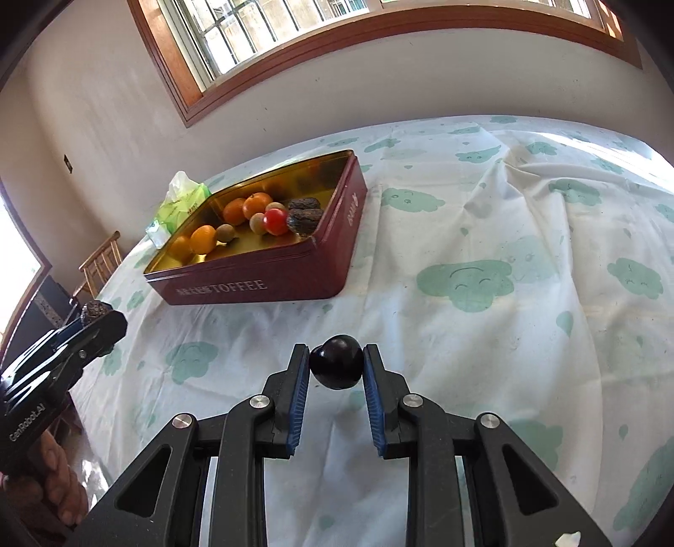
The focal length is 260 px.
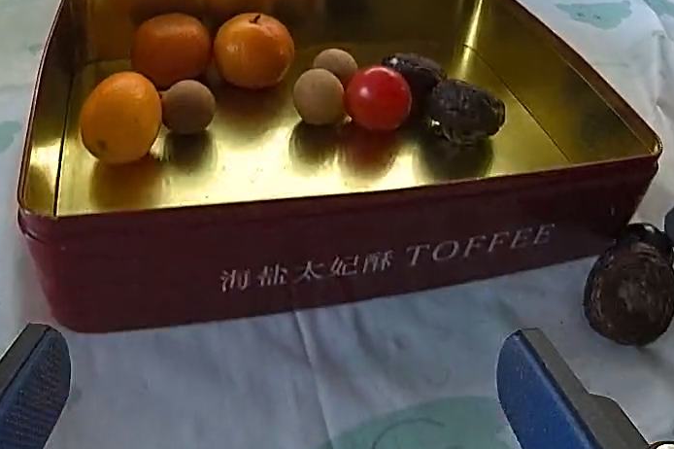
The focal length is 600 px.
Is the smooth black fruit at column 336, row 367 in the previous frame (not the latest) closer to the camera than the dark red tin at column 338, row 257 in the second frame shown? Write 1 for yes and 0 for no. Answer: 1
